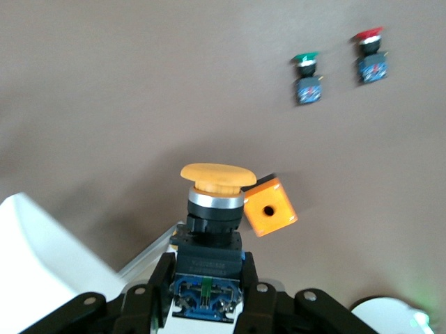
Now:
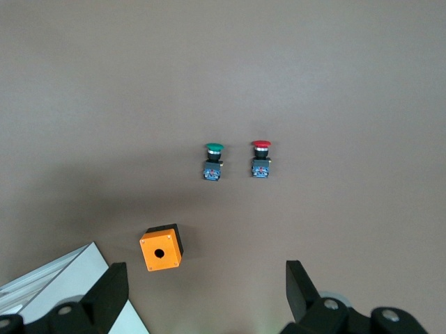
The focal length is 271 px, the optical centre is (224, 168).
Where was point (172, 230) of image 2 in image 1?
[276, 180]
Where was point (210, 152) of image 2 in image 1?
[302, 64]
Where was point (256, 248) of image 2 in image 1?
[382, 177]
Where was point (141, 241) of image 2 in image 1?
[245, 200]
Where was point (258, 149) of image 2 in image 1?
[365, 41]
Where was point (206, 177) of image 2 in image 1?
[303, 100]
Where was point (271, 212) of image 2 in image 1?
[394, 126]
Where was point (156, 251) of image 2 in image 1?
[264, 209]
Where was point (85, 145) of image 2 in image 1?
[141, 105]
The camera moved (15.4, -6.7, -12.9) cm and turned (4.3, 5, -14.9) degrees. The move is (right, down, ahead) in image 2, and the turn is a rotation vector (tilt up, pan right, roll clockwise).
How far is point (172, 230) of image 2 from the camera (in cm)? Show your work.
In image 1: (276, 180)
Lens distortion: small
With the camera's turn undone = (276, 180) rotated by (-4.3, -5, 14.9) degrees = (245, 210)
Shift in x = 245 - 172 = 73 px
Pixels from centre = 245 - 224 = 21 px
Depth = (focal length × move right - pixels from centre × move ahead) / shift = (271 × 15.4 - 21 × (-12.9)) / 73 = (4173.4 - (-270.9)) / 73 = 4444.3 / 73 = 60.9 cm
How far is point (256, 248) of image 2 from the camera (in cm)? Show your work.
In image 1: (382, 177)
Lens distortion: small
With the camera's turn undone = (382, 177) rotated by (-4.3, -5, 14.9) degrees = (344, 232)
Shift in x = 344 - 256 = 88 px
Pixels from centre = 344 - 224 = 120 px
Depth = (focal length × move right - pixels from centre × move ahead) / shift = (271 × 15.4 - 120 × (-12.9)) / 88 = (4173.4 - (-1548)) / 88 = 5721.4 / 88 = 65.0 cm
